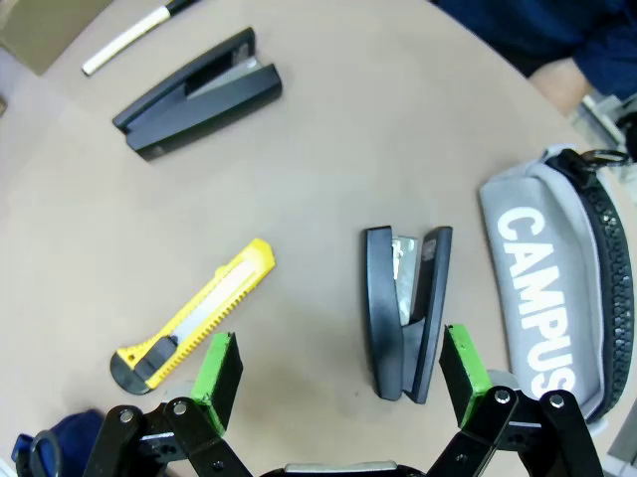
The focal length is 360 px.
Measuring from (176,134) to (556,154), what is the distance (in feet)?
0.86

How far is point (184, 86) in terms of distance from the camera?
0.735 feet

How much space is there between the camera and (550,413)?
0.254 feet

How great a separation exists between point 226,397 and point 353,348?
148 mm

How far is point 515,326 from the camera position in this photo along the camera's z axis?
0.25 meters

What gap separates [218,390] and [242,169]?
0.18 metres

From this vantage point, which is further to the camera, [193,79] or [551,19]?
[551,19]

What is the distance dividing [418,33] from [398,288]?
0.750 ft

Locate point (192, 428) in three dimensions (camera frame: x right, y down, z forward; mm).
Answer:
(-33, 48, 83)

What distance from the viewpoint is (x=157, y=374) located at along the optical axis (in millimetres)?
222

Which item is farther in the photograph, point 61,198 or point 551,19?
point 551,19

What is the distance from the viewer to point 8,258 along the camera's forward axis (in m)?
0.22

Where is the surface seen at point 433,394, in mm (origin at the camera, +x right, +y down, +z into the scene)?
(88, 113, 251)

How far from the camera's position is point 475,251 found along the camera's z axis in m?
0.27

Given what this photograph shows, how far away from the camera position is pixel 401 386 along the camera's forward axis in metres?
0.23

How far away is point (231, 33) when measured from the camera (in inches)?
10.28

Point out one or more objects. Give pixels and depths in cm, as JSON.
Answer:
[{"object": "grey pouch", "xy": [552, 288], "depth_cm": 22.6}]
